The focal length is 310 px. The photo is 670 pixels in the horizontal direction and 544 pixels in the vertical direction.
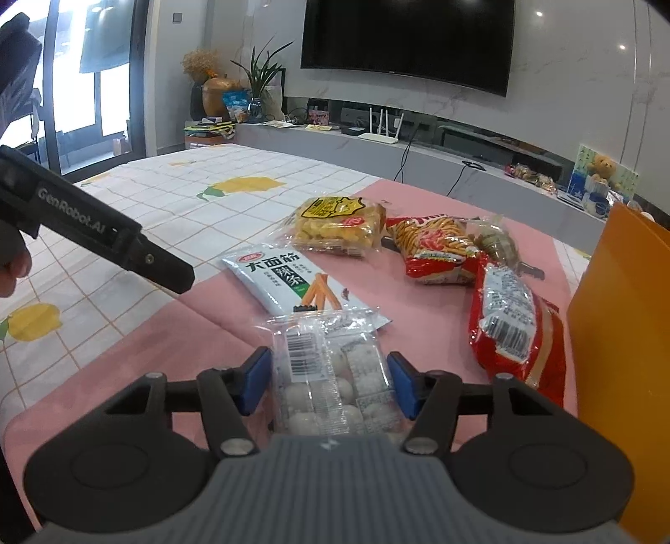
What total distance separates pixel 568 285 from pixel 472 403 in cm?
28.8

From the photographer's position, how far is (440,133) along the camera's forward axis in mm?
1556

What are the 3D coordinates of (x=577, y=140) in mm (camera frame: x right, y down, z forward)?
(1269, -736, 1115)

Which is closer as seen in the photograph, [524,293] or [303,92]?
[524,293]

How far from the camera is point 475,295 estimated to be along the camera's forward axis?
6.61 inches

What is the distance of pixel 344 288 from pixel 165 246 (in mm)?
175

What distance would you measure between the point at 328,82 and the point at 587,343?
6.819 ft

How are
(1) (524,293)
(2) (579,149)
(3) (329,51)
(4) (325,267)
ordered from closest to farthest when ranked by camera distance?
(1) (524,293), (4) (325,267), (2) (579,149), (3) (329,51)

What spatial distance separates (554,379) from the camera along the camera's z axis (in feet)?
0.457

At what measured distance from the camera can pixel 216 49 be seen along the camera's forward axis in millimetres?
2048

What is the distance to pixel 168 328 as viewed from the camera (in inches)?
6.94

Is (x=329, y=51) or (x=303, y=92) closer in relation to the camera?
(x=329, y=51)

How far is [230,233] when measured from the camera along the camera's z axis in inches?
11.30

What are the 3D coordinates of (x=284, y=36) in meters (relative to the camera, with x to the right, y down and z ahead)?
(-0.343, -1.763, 1.709)

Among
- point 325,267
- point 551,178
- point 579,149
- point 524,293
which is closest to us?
point 524,293

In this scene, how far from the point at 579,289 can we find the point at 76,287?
0.425 metres

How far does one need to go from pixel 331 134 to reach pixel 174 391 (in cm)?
177.3

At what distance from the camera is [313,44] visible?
61.72 inches

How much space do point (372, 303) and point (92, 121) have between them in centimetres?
346.3

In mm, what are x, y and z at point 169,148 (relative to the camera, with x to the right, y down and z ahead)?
(-1578, -1309, 2549)

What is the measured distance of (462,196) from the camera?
4.529 ft

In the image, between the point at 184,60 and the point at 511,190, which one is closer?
the point at 511,190

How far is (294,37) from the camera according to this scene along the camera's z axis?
167.4 cm
